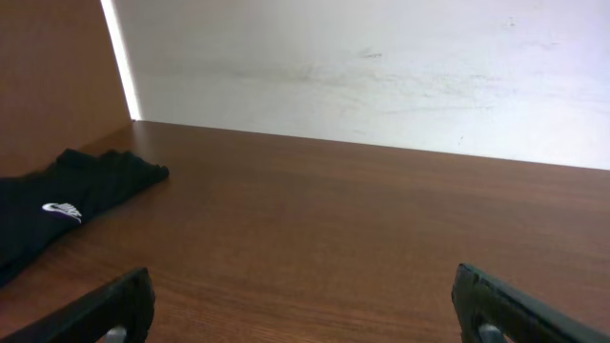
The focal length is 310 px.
For the black soft-fabric garment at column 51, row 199, what's the left/right correction for the gripper (m)? Positive means left. Answer: 0.314
How far should the end effector advance along its axis to be level with the black soft-fabric garment (m)? Answer: 0.254
